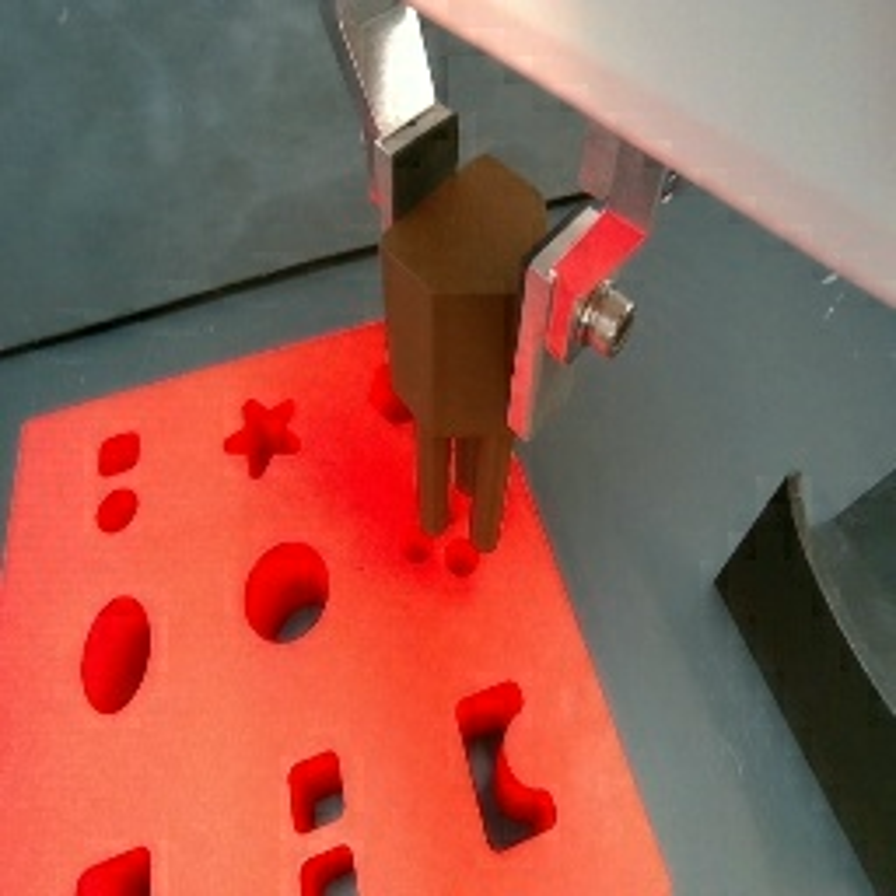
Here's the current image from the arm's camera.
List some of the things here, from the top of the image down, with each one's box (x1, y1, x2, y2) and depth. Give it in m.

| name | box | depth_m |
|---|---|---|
| red board with holes | [0, 329, 668, 896] | 0.218 |
| black curved block | [718, 476, 896, 896] | 0.227 |

